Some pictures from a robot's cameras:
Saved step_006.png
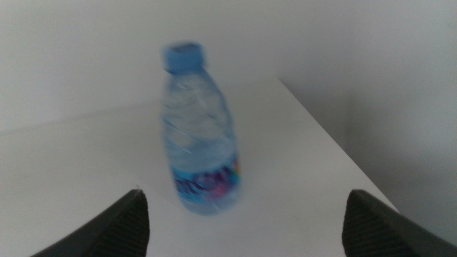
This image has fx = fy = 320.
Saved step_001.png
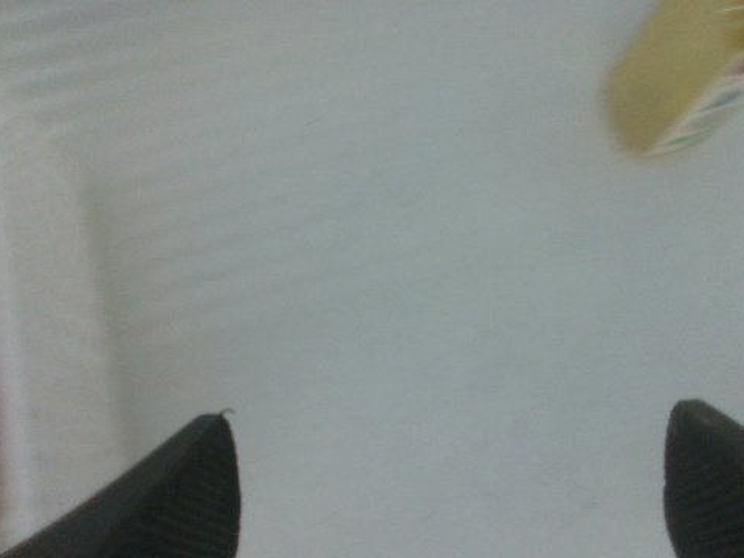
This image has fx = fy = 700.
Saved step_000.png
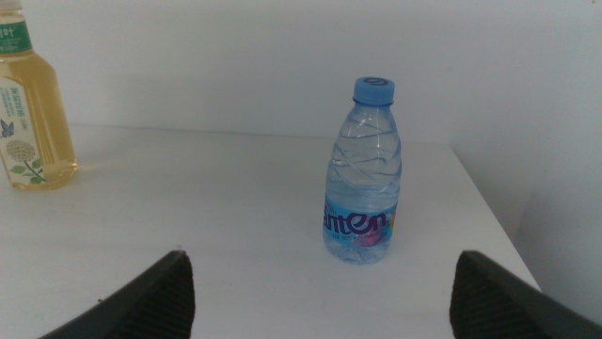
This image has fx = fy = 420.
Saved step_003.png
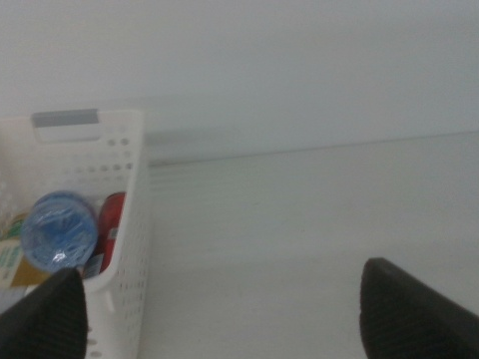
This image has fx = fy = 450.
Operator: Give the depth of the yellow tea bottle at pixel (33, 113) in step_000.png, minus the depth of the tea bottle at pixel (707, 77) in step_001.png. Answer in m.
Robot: 0.110 m
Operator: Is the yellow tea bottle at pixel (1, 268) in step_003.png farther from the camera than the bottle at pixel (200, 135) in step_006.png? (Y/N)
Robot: Y
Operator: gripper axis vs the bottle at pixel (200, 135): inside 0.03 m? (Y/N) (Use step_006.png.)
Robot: N
